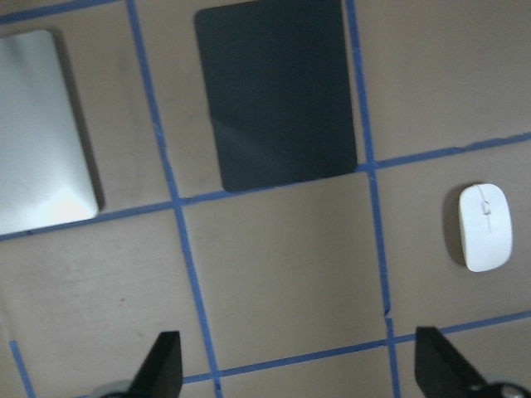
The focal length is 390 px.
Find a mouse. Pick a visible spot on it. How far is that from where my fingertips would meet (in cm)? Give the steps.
Where the fingertips would meet: pixel (295, 337), depth ≈ 16.0 cm
Mouse: pixel (485, 224), depth ≈ 46.3 cm
Forward = object depth - fingertip depth = 46.3 - 16.0 = 30.3 cm
Right of the fingertips ≈ 25.1 cm
Down from the fingertips ≈ -2.7 cm
Straight-line distance = sqrt(forward^2 + right^2 + down^2) = sqrt(30.3^2 + 25.1^2 + (-2.7)^2) = 39.4 cm
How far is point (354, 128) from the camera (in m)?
0.450
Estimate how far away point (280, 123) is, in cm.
44.5
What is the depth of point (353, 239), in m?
0.480
